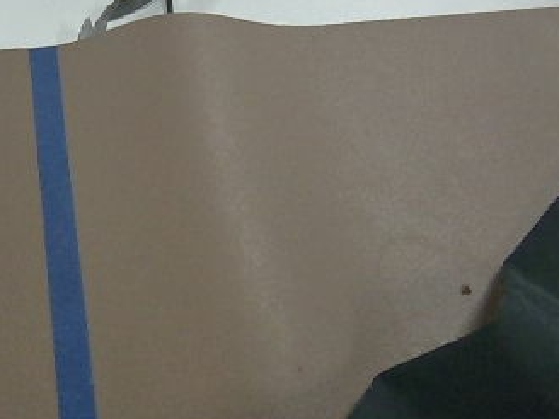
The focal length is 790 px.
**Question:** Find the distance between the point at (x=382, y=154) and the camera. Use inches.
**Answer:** 11.0 in

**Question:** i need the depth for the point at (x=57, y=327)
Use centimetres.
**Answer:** 22.4 cm

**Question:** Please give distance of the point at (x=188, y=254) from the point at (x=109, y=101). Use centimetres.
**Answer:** 6.5 cm

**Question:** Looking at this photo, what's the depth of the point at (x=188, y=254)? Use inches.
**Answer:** 9.6 in

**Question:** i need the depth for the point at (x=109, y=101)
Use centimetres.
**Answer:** 26.9 cm

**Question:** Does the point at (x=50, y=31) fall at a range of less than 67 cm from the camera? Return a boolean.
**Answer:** true

